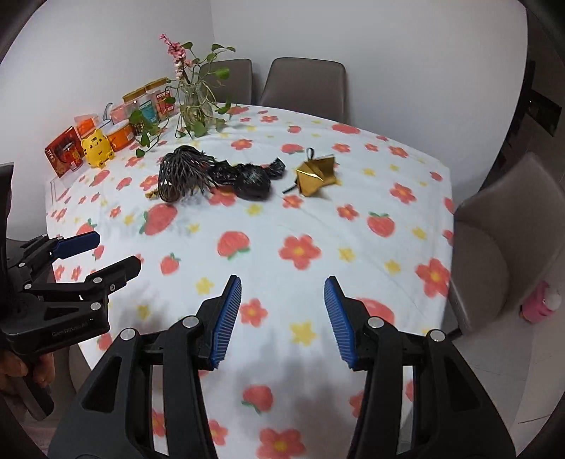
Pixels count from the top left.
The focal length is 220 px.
front-most of point (415, 144), point (220, 129)	Point (220, 129)
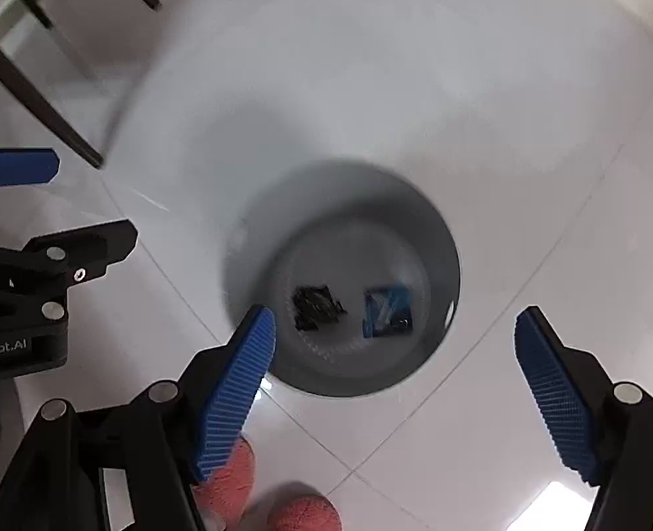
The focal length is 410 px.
front-most of point (429, 55), point (301, 470)	Point (301, 470)
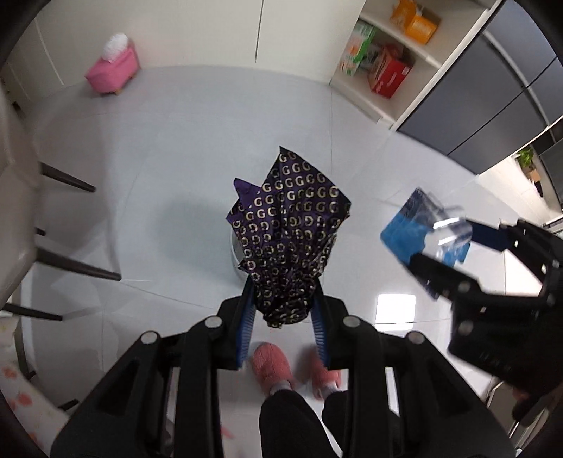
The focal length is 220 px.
front-most of point (282, 268), point (121, 131)	Point (282, 268)
